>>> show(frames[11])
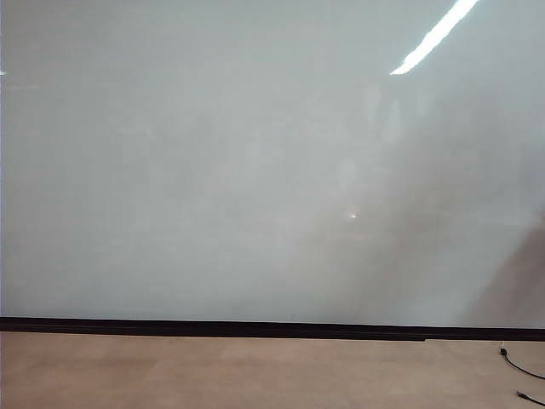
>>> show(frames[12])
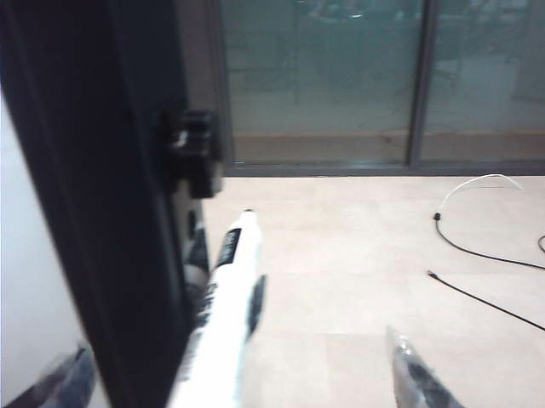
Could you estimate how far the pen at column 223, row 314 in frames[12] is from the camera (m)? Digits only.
0.11
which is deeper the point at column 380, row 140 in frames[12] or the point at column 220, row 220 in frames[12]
point at column 380, row 140 in frames[12]
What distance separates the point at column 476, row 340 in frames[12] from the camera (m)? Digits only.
1.17
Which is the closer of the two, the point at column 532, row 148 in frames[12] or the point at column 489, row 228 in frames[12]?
point at column 489, row 228 in frames[12]
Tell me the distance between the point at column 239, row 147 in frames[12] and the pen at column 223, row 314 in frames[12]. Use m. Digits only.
2.01
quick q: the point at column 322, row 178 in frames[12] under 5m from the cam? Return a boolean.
True
